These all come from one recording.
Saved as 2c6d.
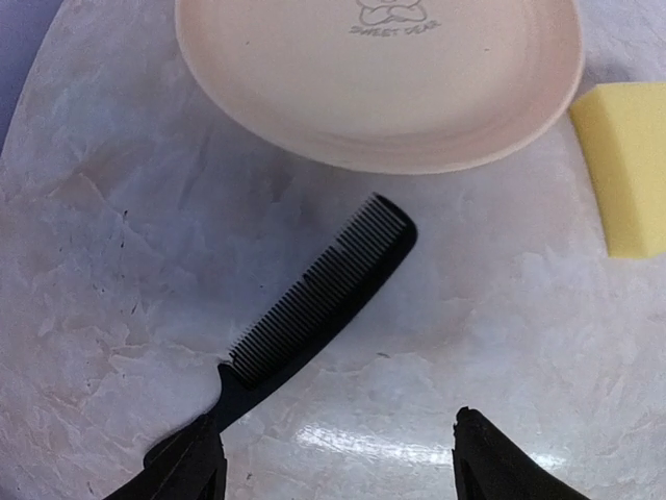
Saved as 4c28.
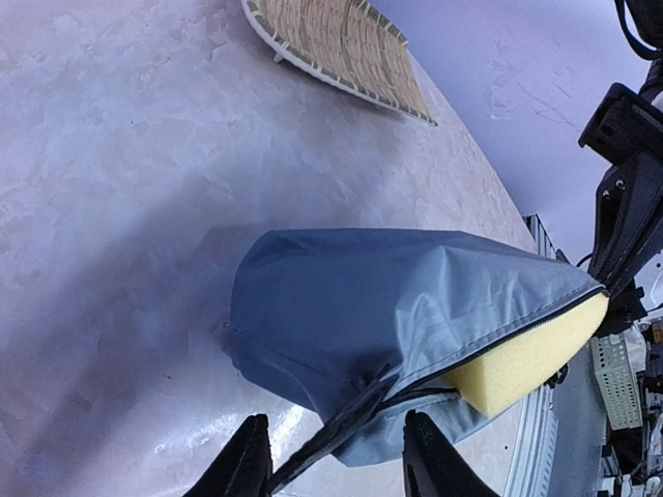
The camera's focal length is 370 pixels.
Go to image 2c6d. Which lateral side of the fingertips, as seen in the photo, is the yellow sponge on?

right

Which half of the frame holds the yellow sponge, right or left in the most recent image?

right

